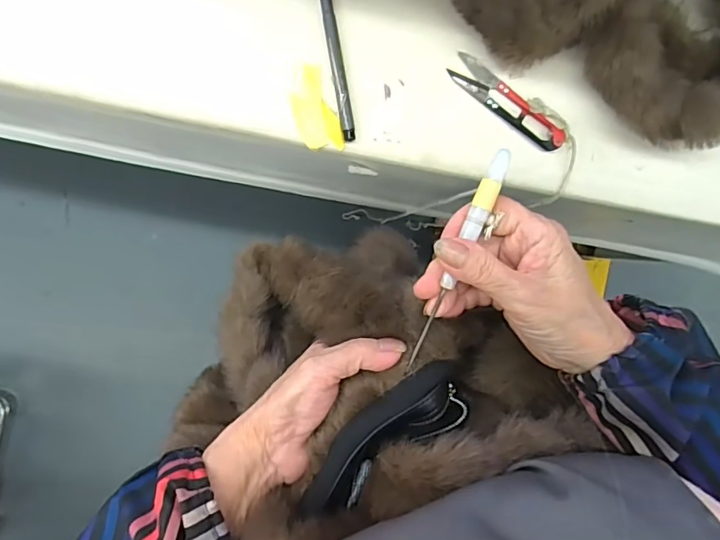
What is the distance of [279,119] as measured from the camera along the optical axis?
1.325 feet

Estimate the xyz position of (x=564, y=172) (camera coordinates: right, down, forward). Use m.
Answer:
(0.166, -0.079, 0.412)

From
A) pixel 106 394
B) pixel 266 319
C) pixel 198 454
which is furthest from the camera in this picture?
pixel 106 394

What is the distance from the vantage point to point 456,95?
405 mm

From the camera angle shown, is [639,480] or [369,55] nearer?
[639,480]

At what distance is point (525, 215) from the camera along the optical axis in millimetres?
284

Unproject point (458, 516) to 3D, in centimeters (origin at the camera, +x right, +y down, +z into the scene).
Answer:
(4.3, 10.8, 22.3)

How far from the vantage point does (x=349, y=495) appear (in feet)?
0.95

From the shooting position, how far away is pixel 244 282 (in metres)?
0.40

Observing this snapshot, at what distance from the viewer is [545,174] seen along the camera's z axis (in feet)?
1.36

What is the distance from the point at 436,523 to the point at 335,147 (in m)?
0.28

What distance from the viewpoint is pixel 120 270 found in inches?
49.73

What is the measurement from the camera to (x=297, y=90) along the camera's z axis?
1.305 ft

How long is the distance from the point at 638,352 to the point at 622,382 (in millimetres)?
17

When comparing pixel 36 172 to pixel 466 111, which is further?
pixel 36 172

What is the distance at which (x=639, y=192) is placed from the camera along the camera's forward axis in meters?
0.42

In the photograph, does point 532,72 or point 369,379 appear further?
point 532,72

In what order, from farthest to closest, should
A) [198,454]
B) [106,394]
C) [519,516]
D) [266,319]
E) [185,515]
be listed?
[106,394]
[266,319]
[198,454]
[185,515]
[519,516]

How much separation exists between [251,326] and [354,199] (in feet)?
0.83

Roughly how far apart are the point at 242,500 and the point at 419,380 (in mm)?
120

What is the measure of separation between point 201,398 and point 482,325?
0.690 ft

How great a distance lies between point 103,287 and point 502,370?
120.8cm

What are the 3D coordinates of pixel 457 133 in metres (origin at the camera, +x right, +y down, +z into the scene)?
(0.078, -0.110, 0.407)
